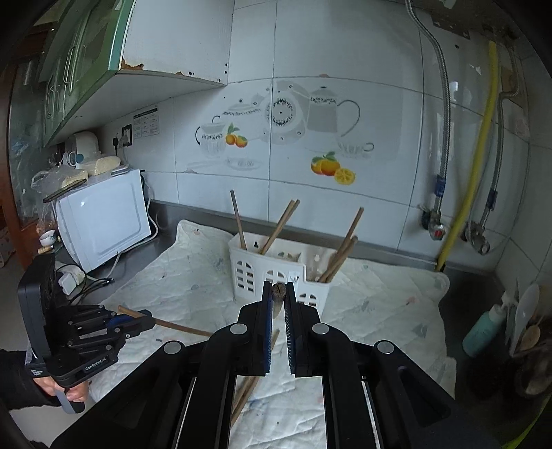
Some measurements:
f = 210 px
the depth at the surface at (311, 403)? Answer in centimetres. approximately 24.2 cm
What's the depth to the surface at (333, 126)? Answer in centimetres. approximately 38.9 cm
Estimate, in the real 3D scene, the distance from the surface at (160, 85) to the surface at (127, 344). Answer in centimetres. approximately 54.4 cm
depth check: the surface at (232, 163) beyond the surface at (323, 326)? yes
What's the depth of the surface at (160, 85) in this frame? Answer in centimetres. approximately 33.0 cm
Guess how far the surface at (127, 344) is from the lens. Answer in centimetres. approximately 29.5 cm
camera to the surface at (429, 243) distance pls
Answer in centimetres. approximately 39.9 cm
